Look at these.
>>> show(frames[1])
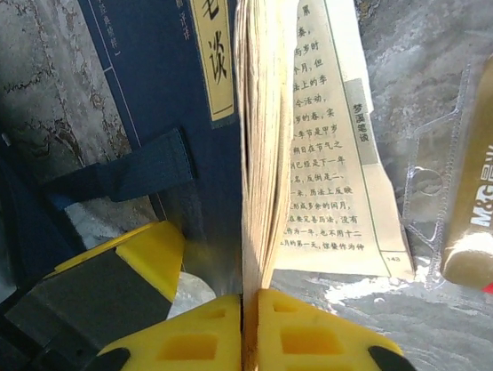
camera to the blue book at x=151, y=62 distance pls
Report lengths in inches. 6.2
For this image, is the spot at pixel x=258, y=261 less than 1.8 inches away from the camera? No.
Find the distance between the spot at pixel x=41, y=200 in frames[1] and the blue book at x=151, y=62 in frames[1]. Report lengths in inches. 6.3
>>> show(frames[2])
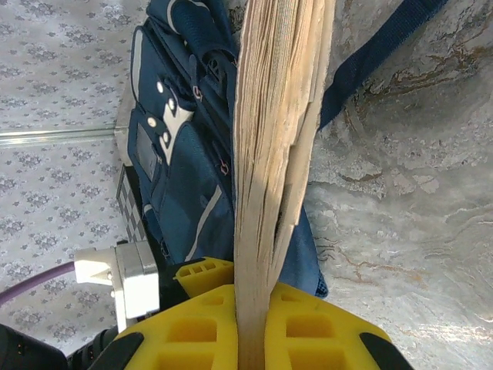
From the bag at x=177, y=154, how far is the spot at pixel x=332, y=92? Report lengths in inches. 8.1
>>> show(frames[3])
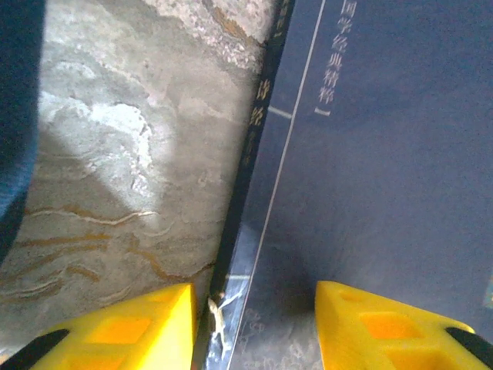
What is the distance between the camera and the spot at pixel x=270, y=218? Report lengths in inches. 3.6
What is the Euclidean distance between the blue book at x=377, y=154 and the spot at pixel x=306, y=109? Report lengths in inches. 1.3
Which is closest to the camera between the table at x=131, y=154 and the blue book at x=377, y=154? table
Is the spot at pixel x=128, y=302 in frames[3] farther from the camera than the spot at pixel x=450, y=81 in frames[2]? No.
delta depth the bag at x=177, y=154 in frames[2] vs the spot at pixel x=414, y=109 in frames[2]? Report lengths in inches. 6.8
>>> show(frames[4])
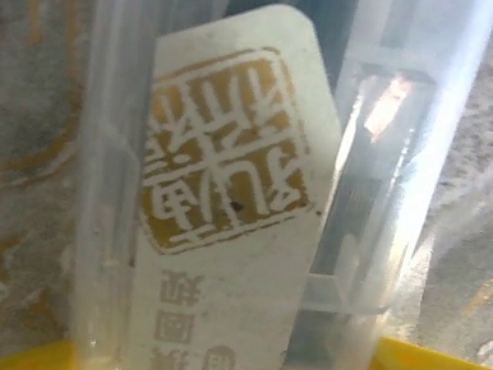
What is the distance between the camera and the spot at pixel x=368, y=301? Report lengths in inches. 3.1
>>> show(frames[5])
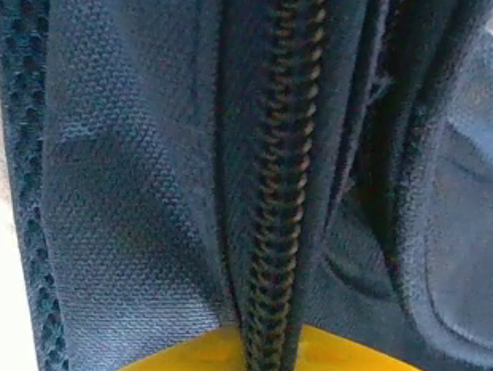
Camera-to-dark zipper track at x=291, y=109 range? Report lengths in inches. 2.9
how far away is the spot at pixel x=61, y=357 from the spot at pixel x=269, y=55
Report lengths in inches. 3.7
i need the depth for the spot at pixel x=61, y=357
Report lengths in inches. 5.5
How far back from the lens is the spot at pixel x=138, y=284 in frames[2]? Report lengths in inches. 8.2
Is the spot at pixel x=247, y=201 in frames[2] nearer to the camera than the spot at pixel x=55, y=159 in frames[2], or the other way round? spot at pixel x=247, y=201 in frames[2]
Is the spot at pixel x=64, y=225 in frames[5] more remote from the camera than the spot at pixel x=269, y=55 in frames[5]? Yes.
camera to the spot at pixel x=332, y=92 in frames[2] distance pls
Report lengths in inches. 9.4
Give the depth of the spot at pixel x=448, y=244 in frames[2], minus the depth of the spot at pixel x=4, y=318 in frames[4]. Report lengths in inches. 4.2
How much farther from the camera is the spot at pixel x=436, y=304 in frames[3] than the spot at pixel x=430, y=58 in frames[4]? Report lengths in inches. 2.5
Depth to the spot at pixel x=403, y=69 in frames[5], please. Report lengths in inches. 3.7
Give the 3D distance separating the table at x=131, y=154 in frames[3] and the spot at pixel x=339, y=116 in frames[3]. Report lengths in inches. 2.5
